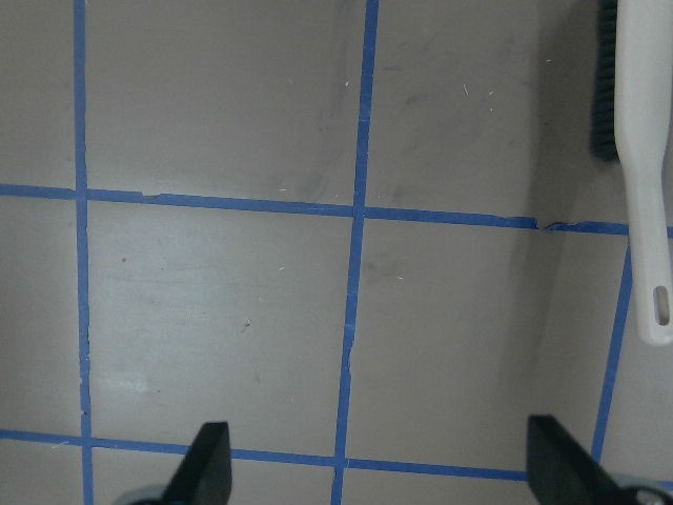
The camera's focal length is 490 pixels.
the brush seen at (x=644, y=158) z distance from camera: 35.2 cm
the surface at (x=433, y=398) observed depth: 45.0 cm
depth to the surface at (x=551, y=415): 44.8 cm
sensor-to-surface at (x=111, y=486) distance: 47.8 cm
